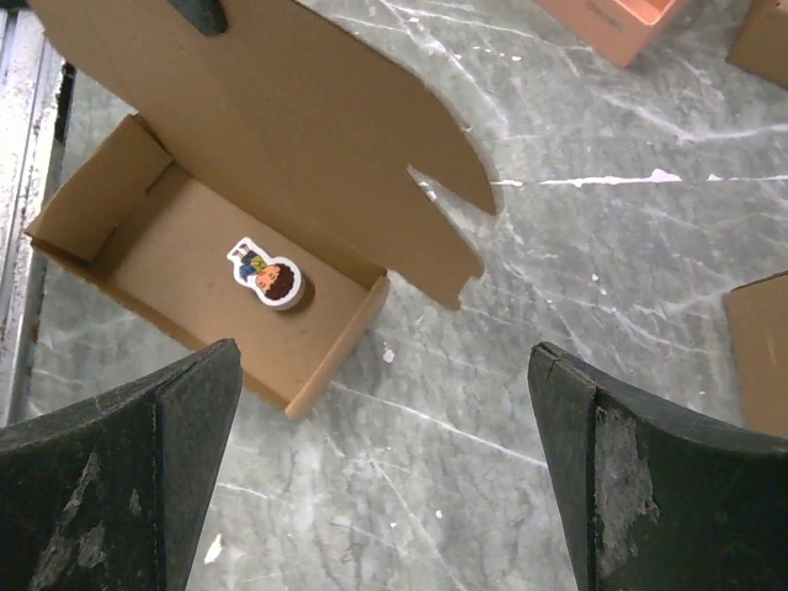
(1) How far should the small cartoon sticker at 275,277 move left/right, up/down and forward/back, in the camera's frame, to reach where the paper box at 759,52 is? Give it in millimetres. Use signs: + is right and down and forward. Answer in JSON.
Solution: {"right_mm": 331, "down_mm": -162, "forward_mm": 46}
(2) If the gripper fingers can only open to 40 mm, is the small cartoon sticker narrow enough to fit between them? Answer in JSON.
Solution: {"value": true}
